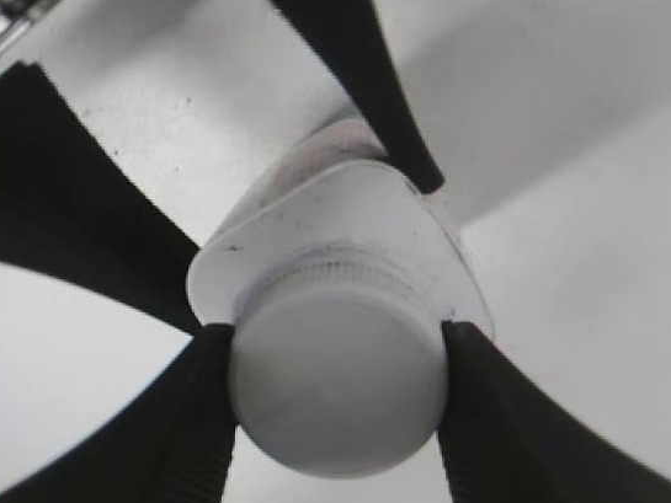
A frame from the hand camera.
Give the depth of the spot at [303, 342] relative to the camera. 9.8 centimetres
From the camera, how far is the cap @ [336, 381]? 10.0 centimetres
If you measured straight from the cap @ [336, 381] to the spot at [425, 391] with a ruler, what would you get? 1.5 centimetres
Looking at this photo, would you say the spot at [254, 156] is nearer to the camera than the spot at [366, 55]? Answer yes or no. no
